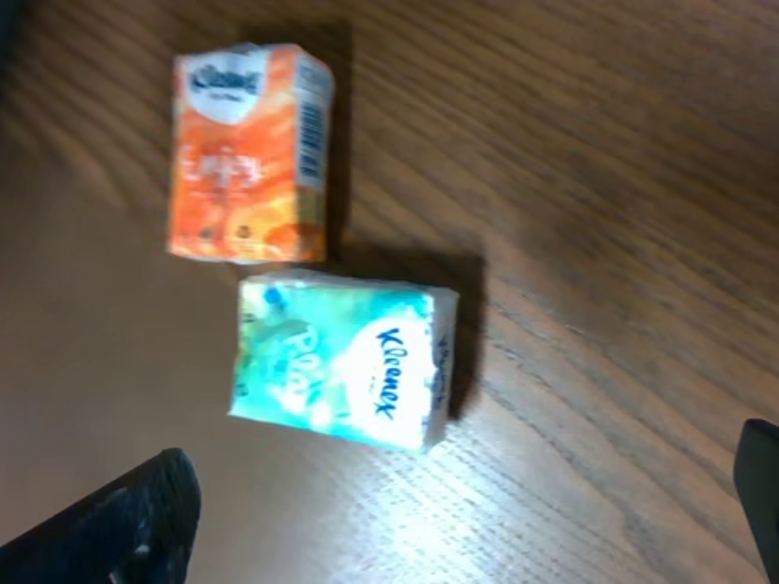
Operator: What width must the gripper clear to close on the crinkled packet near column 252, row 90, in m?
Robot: 0.054
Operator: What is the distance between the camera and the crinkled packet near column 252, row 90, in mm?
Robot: 182
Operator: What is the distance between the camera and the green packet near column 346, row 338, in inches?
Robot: 6.5
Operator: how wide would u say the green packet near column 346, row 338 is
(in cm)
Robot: 5.0
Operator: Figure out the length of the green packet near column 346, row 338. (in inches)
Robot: 2.9
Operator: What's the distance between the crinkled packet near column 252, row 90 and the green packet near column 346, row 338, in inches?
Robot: 3.7
